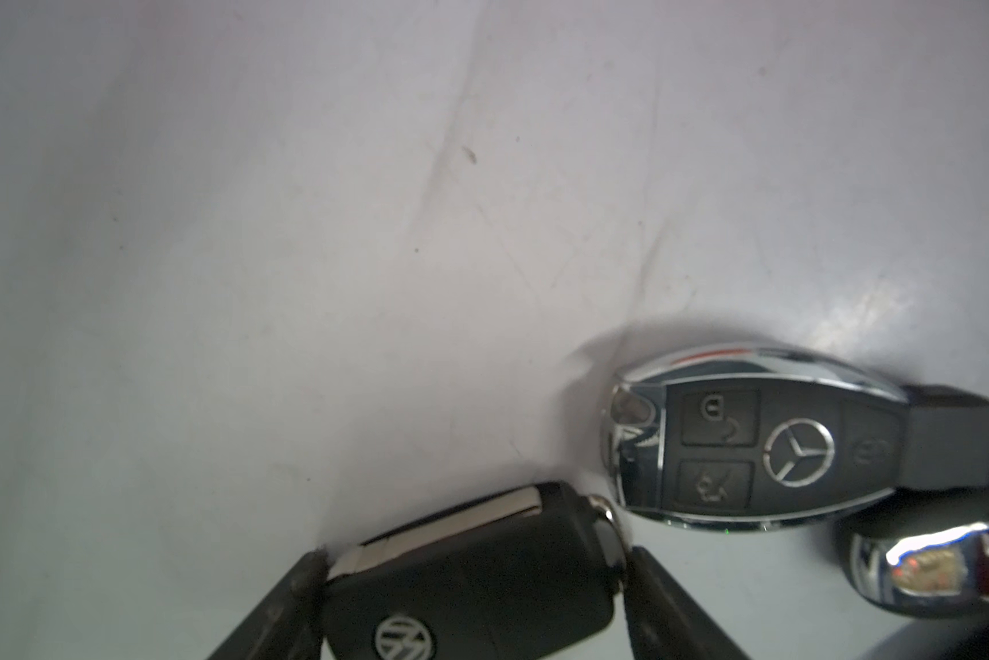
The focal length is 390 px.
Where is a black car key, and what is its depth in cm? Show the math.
Position in the image: (489, 584)
Edge pixels: (327, 640), (614, 544)
Size in pixels = sqrt((614 - 327)^2 + (640 - 544)^2) = 303 px
Real size: about 6.4 cm
Distance = focal length * real size / size in pixels = 390 * 6.4 / 303 = 8.2 cm
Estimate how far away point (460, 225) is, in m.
0.08
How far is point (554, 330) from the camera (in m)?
0.08
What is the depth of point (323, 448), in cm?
9.0
